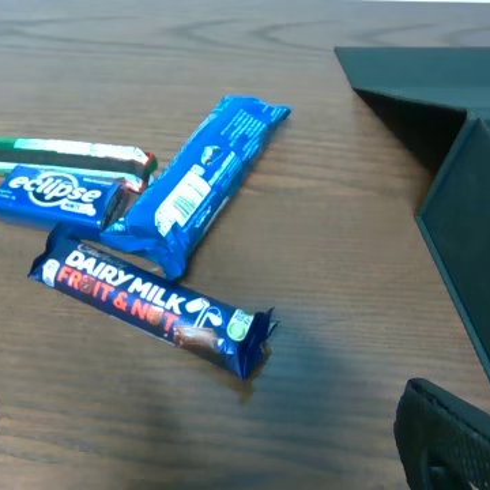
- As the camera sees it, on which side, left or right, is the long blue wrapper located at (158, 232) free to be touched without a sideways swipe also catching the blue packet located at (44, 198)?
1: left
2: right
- 2
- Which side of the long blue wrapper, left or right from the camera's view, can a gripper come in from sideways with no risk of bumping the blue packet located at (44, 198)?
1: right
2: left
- 1
